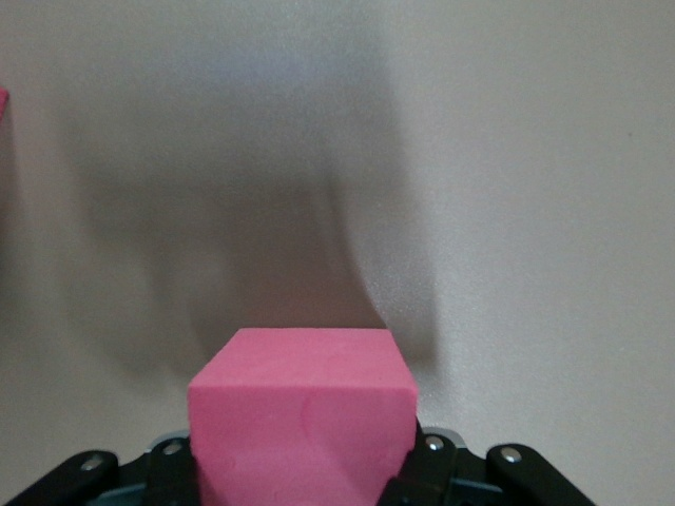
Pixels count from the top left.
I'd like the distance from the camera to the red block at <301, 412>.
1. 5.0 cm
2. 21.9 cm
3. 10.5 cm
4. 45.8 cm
3
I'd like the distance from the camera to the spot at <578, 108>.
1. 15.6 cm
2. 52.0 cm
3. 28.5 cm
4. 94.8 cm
1
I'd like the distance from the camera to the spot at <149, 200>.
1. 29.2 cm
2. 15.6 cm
2
